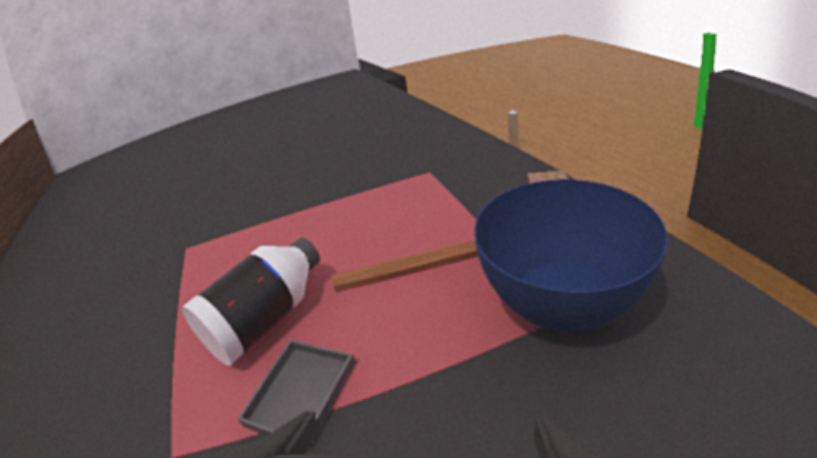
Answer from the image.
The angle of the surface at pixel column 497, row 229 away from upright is 16 degrees.
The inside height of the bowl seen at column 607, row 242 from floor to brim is 2.7 inches.
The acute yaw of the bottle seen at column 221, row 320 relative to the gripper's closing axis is 60 degrees.
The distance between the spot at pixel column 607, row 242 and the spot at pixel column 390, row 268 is 7.8 inches.
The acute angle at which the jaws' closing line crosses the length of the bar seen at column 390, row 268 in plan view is 17 degrees.
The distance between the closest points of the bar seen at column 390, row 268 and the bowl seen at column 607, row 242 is 1.3 inches.
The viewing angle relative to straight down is 57 degrees.
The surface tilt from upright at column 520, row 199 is 7 degrees.
